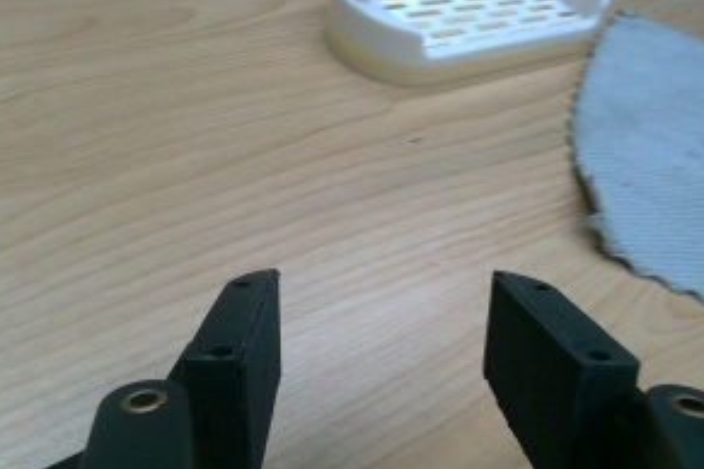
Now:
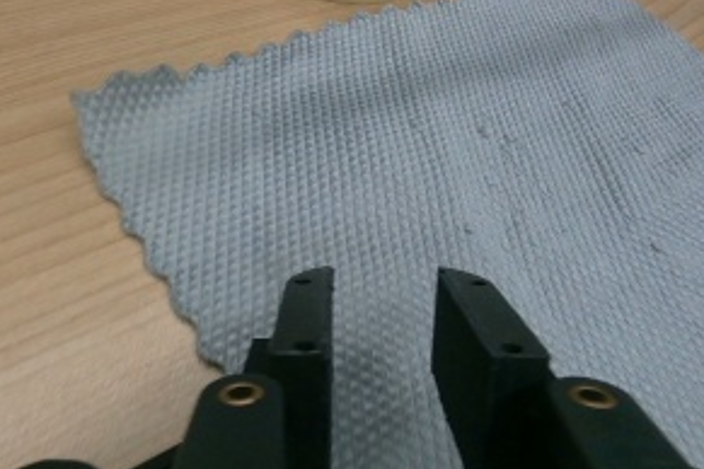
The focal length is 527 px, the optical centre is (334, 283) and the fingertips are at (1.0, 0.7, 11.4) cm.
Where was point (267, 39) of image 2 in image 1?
[341, 114]
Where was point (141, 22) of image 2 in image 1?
[236, 98]
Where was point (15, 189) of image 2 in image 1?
[149, 233]
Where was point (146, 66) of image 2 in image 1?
[244, 134]
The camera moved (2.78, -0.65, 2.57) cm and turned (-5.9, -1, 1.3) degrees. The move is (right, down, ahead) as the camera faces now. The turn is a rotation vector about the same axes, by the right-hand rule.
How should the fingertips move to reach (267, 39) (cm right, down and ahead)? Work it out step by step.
In image 1: (341, 114)
Lens distortion: small
With the camera's turn undone = (341, 114) rotated by (5.9, 1, -1.3) degrees = (346, 52)
Disparity in x = 346 - 267 = 79 px
Pixels from centre = 346 - 334 = 12 px
Depth = (focal length · move right - pixels from centre · move ahead) / disparity = (527 · 2.78 - 12 · 2.57) / 79 = (1465.06 - 30.84) / 79 = 1434.22 / 79 = 18.2 cm
Right of the camera = (x - centre x) · depth / focal length = (267 - 334) · 18.2 / 527 = -2.3 cm
Down from the camera = (y - centre y) · depth / focal length = (39 - 283) · 18.2 / 527 = -8.4 cm
Offset = (right, down, depth) - fingertips = (-2.3, -8.4, 18.2) - (1.0, 0.7, 11.4) = (-3.3, -9.1, 6.8) cm
Is that point where the fingertips would close? no
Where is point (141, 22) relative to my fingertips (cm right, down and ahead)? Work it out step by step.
In image 1: (236, 98)
Lens distortion: small
With the camera's turn undone = (236, 98) rotated by (5.9, 1, -1.3) degrees = (237, 38)
Disparity in x = 237 - 141 = 96 px
Pixels from centre = 237 - 334 = -97 px
Depth = (focal length · move right - pixels from centre · move ahead) / disparity = (527 · 2.78 - (-97) · 2.57) / 96 = (1465.06 - (-249.29)) / 96 = 1714.35 / 96 = 17.9 cm
Right of the camera = (x - centre x) · depth / focal length = (141 - 334) · 17.9 / 527 = -6.6 cm
Down from the camera = (y - centre y) · depth / focal length = (22 - 283) · 17.9 / 527 = -8.9 cm
Offset = (right, down, depth) - fingertips = (-6.6, -8.9, 17.9) - (1.0, 0.7, 11.4) = (-7.6, -9.6, 6.5) cm
Is that point where the fingertips would close? no
